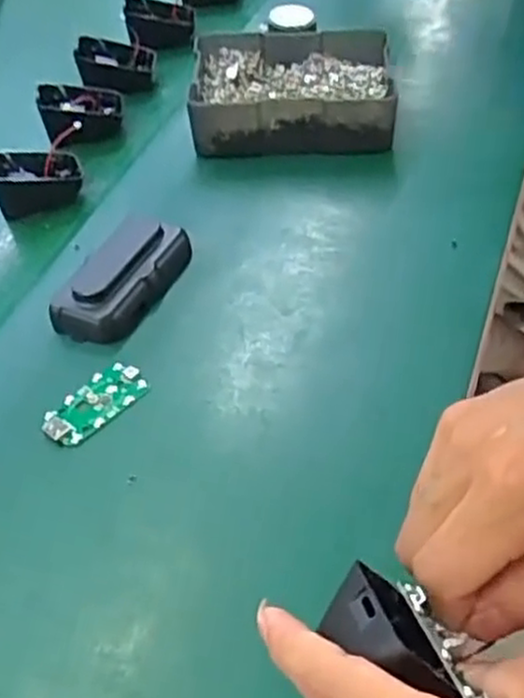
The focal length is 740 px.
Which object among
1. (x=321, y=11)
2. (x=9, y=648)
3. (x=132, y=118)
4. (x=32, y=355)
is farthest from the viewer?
(x=321, y=11)

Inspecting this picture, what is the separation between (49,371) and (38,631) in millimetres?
165

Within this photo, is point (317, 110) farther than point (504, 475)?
Yes

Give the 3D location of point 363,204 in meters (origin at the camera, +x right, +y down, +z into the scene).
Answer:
(0.077, -0.105, 0.557)

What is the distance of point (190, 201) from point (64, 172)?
0.103 meters

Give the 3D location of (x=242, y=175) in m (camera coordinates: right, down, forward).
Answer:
(-0.014, -0.134, 0.600)

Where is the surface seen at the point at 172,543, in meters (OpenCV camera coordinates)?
(-0.045, 0.101, 0.372)

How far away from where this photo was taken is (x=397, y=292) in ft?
1.591

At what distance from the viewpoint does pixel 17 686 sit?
33.0 cm

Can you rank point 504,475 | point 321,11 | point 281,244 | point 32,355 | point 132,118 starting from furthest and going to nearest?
point 321,11, point 132,118, point 281,244, point 32,355, point 504,475

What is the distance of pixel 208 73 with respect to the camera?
644 mm

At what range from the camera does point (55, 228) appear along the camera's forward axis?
0.574 metres

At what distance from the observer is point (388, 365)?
0.453 m

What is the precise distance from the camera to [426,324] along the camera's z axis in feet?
1.534

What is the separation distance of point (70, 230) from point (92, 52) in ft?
0.743

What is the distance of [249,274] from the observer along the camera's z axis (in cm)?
50.9

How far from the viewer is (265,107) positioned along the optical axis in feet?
1.896

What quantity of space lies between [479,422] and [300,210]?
341mm

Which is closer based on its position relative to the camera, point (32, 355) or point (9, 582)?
point (9, 582)

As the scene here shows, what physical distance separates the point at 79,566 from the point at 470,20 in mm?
677

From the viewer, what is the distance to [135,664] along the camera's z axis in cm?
32.9

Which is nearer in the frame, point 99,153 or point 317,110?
point 317,110

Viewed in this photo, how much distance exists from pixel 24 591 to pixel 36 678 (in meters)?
0.047
